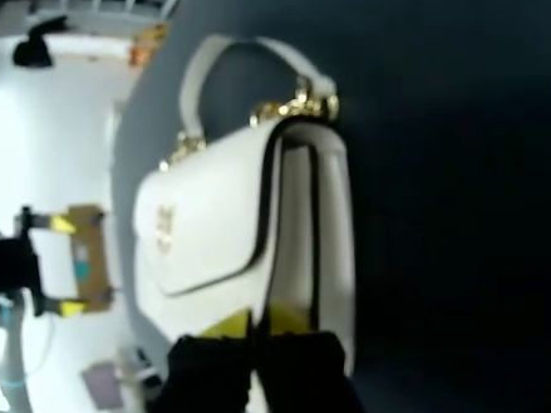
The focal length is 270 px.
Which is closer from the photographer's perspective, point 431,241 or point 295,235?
point 431,241

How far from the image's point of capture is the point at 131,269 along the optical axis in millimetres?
582

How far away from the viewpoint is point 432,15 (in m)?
0.077

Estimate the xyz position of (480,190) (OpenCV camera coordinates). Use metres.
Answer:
(0.074, -0.006, 0.075)

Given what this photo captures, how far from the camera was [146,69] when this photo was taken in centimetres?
44.3

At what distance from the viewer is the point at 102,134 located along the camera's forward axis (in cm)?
220.8

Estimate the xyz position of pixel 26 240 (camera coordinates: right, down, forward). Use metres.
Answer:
(-0.306, 0.043, 0.222)

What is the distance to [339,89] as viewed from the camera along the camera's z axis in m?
0.120

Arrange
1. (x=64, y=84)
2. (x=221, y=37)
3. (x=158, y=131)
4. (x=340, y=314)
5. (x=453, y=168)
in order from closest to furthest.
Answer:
(x=453, y=168), (x=340, y=314), (x=221, y=37), (x=158, y=131), (x=64, y=84)

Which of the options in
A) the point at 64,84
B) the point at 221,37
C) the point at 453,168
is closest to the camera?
the point at 453,168

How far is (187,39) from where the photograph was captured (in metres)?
0.273

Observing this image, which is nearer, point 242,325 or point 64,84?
point 242,325

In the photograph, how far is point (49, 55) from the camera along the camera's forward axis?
65.80 inches

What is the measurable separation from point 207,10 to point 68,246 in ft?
8.006

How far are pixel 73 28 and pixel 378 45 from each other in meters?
3.466

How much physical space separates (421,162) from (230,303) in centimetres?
10.0

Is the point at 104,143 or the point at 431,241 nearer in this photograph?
the point at 431,241

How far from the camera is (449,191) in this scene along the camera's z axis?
0.279ft

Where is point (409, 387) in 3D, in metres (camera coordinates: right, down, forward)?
(0.064, 0.083, 0.091)

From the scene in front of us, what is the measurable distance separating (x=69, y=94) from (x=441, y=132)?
3.013 metres

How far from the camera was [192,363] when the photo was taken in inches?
2.78

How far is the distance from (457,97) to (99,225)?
2.283m

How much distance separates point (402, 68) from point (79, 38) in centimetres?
335.1
